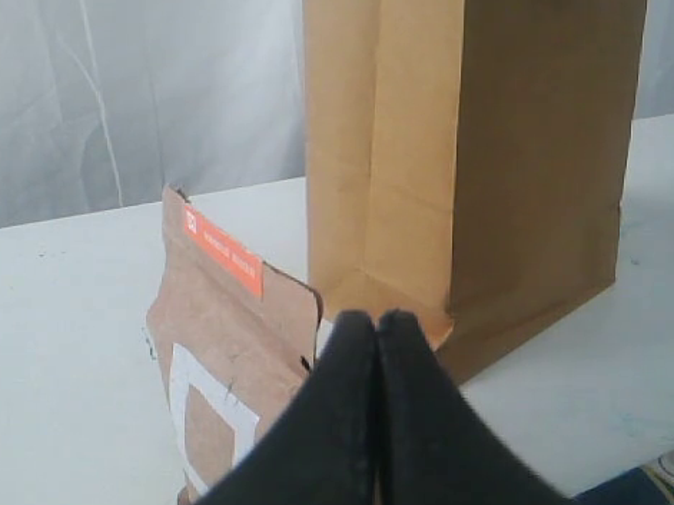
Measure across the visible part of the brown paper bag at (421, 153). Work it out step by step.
Actual size ≈ 22.6 cm
Edges: (306, 153), (626, 153)
Apparent size = 626 − 306 = 320 px
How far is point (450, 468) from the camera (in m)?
0.072
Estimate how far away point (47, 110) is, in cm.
76.5
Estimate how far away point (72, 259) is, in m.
0.623
